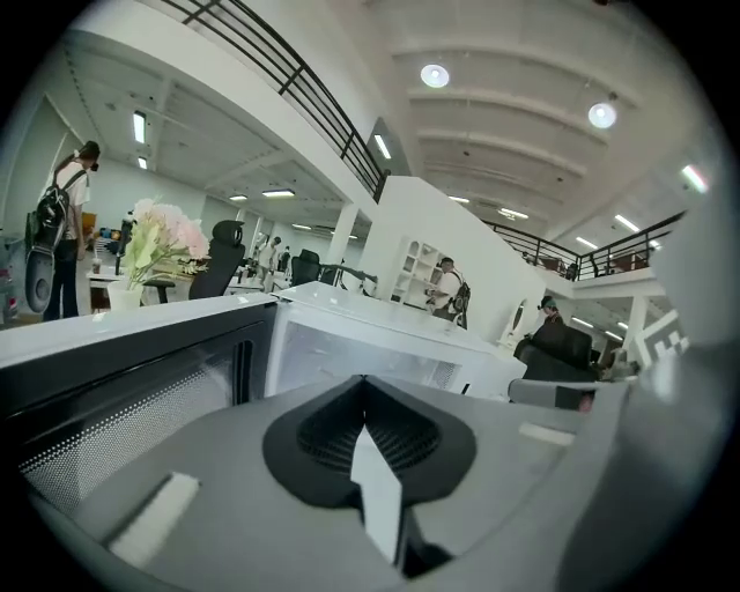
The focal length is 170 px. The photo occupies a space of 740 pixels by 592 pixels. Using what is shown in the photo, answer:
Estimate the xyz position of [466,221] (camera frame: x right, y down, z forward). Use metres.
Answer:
(1.983, -1.453, 3.056)

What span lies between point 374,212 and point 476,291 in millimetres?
2624

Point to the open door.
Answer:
[115, 387]

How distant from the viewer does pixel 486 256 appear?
9.926 ft

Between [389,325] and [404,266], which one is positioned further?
[404,266]

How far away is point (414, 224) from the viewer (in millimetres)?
3109

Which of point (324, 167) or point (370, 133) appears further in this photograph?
point (370, 133)

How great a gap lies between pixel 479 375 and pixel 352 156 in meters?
3.58

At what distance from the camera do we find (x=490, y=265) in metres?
3.03

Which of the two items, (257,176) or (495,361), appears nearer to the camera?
(495,361)

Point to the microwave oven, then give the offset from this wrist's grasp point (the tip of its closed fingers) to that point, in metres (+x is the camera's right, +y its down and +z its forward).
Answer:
(382,338), offset (0.012, 0.006, 0.117)

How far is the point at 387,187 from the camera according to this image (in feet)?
11.30

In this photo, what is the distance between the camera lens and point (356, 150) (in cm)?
267.0

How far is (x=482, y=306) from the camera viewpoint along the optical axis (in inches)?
120.17

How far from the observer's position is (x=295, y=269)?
7.080 feet

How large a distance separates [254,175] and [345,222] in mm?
1955

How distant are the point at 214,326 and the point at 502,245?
428.6 centimetres

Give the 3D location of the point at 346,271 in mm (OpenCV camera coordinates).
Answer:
(-306, -338, 2529)

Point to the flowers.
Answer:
[162, 237]

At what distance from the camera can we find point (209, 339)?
0.10 metres
